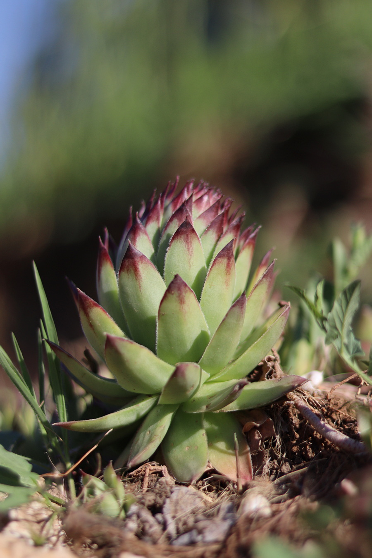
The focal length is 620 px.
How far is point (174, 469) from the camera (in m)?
0.20
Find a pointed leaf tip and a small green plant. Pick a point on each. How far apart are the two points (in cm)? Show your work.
Pointed leaf tip: at (181, 325), depth ≈ 19.4 cm
Small green plant: at (105, 494), depth ≈ 18.1 cm
Gap across the image ≈ 5.3 cm
Depth gap = 19.4 − 18.1 = 1.3 cm
Total distance = √(gap across the image² + depth gap²) = √(5.3² + 1.3²) = 5.5 cm
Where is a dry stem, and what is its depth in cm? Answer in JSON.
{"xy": [327, 428], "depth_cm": 19.1}
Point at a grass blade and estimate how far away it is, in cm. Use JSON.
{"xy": [54, 378], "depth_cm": 21.7}
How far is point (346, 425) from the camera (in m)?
0.20
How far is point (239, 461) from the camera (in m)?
0.20
